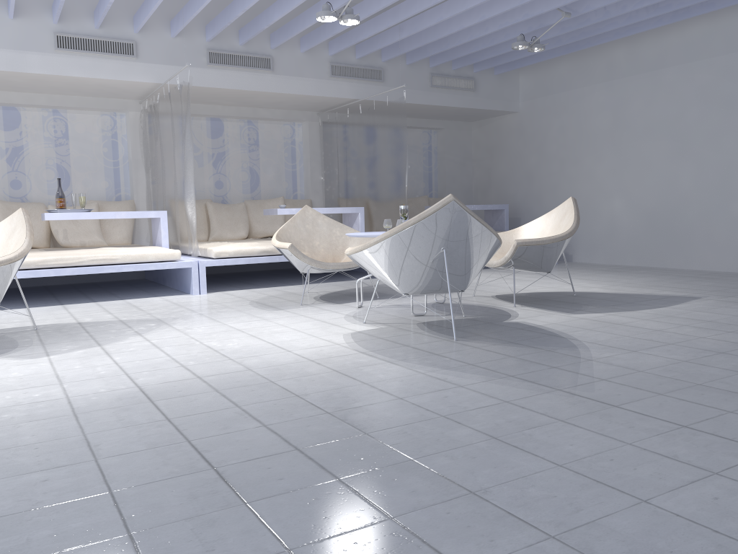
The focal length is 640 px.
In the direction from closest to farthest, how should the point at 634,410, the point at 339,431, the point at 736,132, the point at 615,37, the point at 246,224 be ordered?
the point at 339,431 → the point at 634,410 → the point at 736,132 → the point at 615,37 → the point at 246,224

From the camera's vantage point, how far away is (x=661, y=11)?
5955mm

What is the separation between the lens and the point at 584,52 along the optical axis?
7.71 m

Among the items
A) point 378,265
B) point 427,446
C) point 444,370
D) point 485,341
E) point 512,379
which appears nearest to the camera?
point 427,446

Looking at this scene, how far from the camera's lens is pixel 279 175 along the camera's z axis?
27.2 feet

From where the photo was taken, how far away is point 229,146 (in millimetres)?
7912

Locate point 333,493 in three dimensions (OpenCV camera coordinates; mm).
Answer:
(-86, 519, 1536)

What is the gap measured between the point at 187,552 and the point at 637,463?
1134mm

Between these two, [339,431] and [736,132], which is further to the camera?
[736,132]

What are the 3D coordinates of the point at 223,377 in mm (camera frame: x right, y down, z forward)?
(-611, 421, 2676)

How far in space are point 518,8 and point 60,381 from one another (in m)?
5.28

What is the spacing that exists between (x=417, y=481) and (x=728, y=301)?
3.73m

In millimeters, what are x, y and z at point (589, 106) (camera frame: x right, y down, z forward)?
(2657, -2057, 7714)

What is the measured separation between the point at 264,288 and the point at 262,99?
2559 mm

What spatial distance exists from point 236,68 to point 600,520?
245 inches

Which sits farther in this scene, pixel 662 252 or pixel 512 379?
pixel 662 252

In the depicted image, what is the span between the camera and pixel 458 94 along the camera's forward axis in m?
8.17

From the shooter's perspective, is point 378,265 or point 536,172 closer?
point 378,265

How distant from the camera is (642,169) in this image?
7151 millimetres

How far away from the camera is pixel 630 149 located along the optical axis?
727 centimetres

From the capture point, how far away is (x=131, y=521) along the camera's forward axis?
142 cm

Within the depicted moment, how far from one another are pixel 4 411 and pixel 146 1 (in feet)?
14.7

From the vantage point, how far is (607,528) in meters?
1.33
